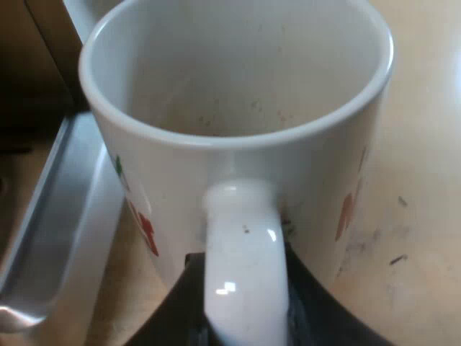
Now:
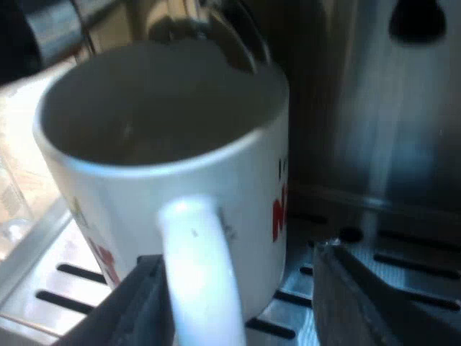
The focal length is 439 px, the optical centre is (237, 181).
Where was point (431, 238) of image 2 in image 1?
out of view
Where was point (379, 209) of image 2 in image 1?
out of view
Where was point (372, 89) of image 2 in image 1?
out of view
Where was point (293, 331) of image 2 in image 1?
out of view
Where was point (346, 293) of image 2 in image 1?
on the gripper
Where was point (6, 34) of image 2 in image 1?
out of view
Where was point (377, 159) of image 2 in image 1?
out of view
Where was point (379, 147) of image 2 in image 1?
out of view
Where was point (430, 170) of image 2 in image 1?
out of view
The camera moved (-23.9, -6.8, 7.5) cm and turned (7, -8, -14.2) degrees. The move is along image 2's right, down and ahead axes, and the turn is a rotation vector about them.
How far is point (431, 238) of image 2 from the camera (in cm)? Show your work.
Match in image 1: out of view, so can't triangulate
Depth ≈ 21.2 cm
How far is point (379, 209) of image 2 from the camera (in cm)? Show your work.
Match in image 1: out of view, so can't triangulate
Depth ≈ 22.7 cm
